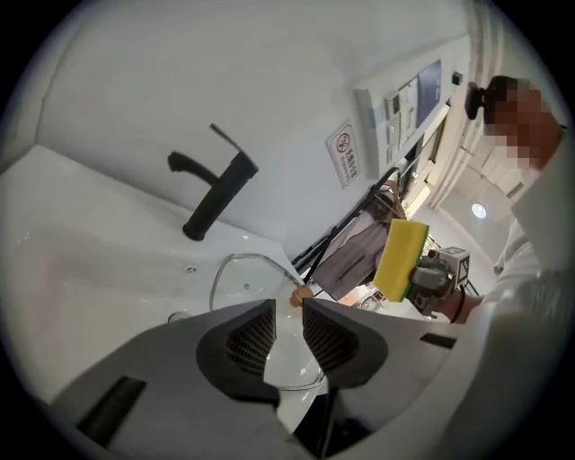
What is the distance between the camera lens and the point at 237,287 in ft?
1.024

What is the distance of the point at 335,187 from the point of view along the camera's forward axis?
51.8 centimetres

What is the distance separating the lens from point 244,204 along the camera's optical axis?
0.358 metres

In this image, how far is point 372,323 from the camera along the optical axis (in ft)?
0.179

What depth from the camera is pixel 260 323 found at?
0.075 m

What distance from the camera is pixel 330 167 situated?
43.6cm

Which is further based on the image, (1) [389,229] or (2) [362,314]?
(1) [389,229]

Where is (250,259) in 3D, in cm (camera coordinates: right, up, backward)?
(-9.7, -7.2, -33.0)

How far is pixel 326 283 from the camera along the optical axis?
0.849 meters

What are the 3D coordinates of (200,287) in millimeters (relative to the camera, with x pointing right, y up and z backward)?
(-183, -118, -242)

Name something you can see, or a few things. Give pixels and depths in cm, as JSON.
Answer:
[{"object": "lid", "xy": [247, 283], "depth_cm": 32.8}]

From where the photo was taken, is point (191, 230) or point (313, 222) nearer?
point (191, 230)

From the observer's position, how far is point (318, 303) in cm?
9.6

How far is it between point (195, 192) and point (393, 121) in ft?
2.281

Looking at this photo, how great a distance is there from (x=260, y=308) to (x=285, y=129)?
1.161ft

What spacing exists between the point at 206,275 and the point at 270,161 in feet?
0.984

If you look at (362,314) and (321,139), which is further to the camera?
(321,139)

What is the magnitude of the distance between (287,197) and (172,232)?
1.064 ft
